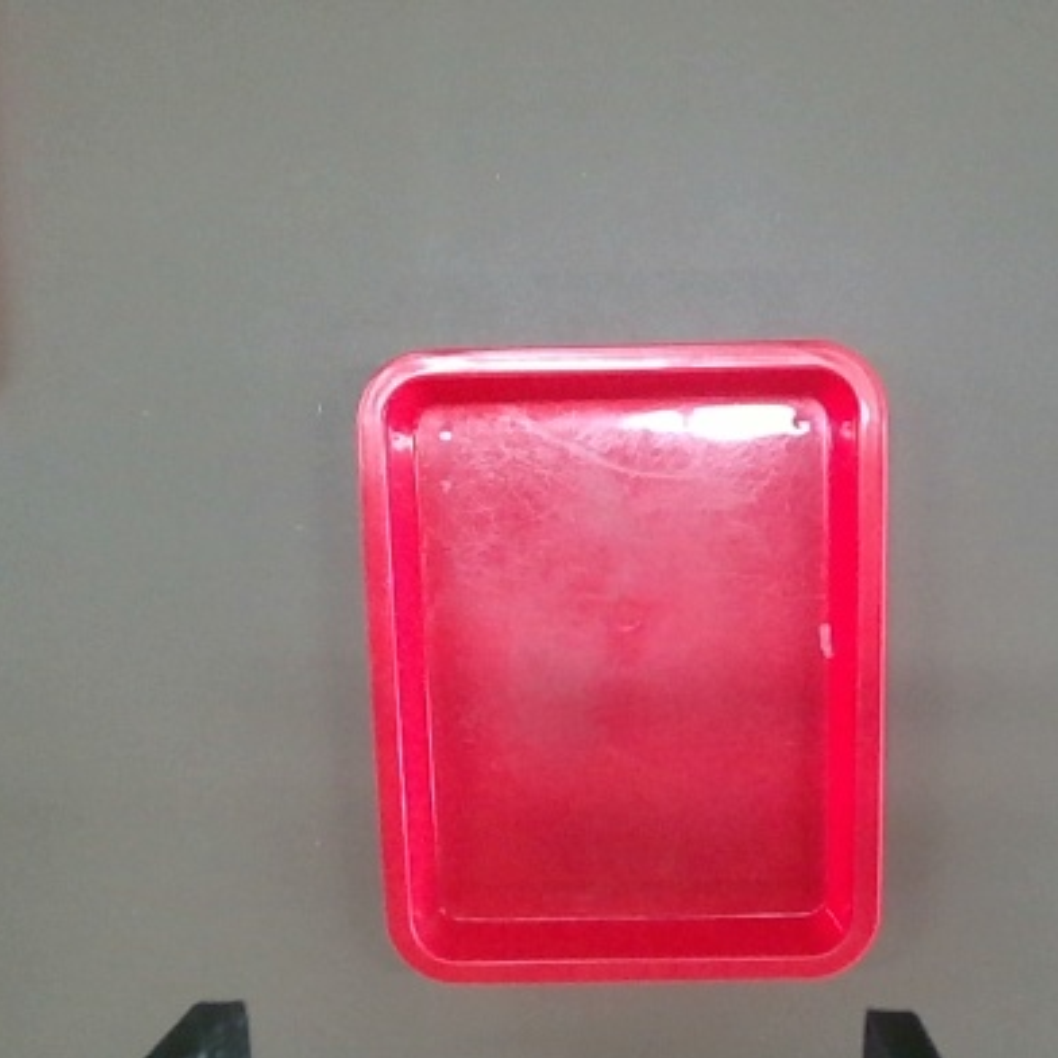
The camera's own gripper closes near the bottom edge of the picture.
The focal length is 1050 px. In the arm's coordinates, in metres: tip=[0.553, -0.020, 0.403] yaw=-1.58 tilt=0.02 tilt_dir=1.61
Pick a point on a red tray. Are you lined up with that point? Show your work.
Red tray: at (624, 665)
Going straight down, the gripper lands at: (626, 673)
Gap right in the image ≈ -0.001 m
Gap up in the image ≈ 0.004 m
Image right, in the arm's axes = (cos(yaw), sin(yaw)) = (cos(-1.58), sin(-1.58)) = (-0.009, -1.000)
Image up, in the arm's axes = (-sin(yaw), cos(yaw)) = (1.000, -0.009)
Move = gap right × image right + gap up × image up = -0.001 × (-0.009, -1.000) + 0.004 × (1.000, -0.009) = (0.004, 0.001) m
Target = tip + move = (0.553, -0.020) + (0.004, 0.001) = (0.557, -0.019) m
Distance to move = √(0.004² + 0.001²) = 0.004 m
Lined up (within 0.02 m)? 0.004 < 0.02, so yes
